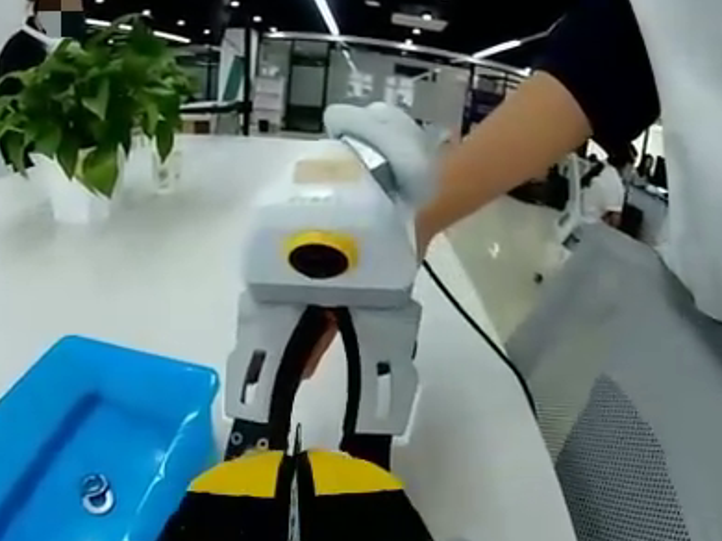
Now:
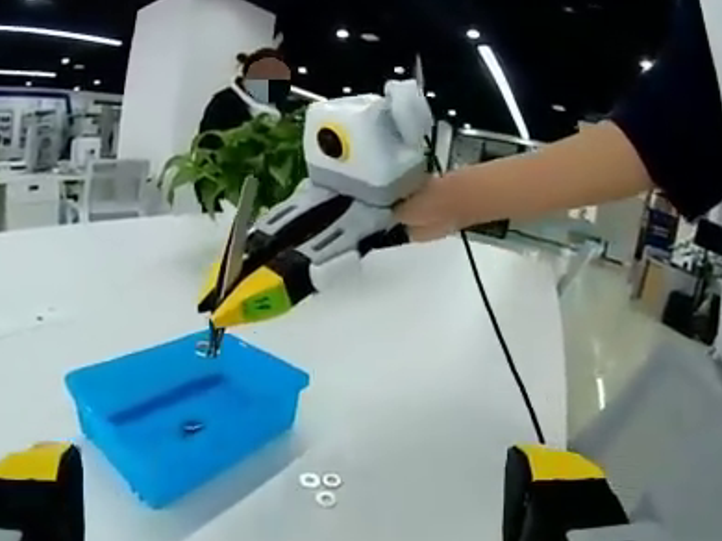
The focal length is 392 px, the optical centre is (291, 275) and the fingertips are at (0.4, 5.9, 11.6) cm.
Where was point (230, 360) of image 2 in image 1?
[102, 370]
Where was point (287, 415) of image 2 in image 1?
[208, 433]
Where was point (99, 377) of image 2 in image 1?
out of view
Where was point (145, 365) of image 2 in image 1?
[8, 421]
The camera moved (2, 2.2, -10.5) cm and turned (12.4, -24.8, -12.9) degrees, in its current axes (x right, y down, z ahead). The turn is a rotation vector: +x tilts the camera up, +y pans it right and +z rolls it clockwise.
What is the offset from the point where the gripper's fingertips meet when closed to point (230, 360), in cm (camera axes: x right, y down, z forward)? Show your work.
Same point in image 1: (102, 370)
Lens distortion: significant, but it mostly cancels in the depth
Without the rotation = (102, 370) rotated by (-12.4, 24.8, 12.9) degrees = (254, 424)
Disparity in y = 424 - 360 = 64 px
Pixels from centre = 424 - 275 = 149 px
Depth = (focal length * move down - pixels from centre * move ahead) / disparity = (392 * 2.2 - 149 * (-10.5)) / 64 = (862.4 - (-1564.5)) / 64 = 2426.9 / 64 = 37.9 cm
Right of the camera ≈ -6.0 cm
Down from the camera ≈ 8.3 cm
From the fingertips = (right, down, depth) - fingertips = (-6.0, 8.3, 37.9) - (0.4, 5.9, 11.6) = (-6.4, 2.4, 26.3) cm
Is that point where the fingertips would close? no
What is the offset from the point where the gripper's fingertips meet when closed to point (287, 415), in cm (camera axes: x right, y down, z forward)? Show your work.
Same point in image 1: (208, 433)
Lens distortion: small
Without the rotation = (208, 433) rotated by (-12.4, 24.8, 12.9) degrees = (332, 533)
Disparity in y = 533 - 415 = 118 px
Pixels from centre = 533 - 275 = 258 px
Depth = (focal length * move down - pixels from centre * move ahead) / disparity = (392 * 2.2 - 258 * (-10.5)) / 118 = (862.4 - (-2709)) / 118 = 3571.4 / 118 = 30.3 cm
Right of the camera ≈ -0.3 cm
Down from the camera ≈ 11.3 cm
From the fingertips = (right, down, depth) - fingertips = (-0.3, 11.3, 30.3) - (0.4, 5.9, 11.6) = (-0.7, 5.4, 18.7) cm
Is that point where the fingertips would close? no
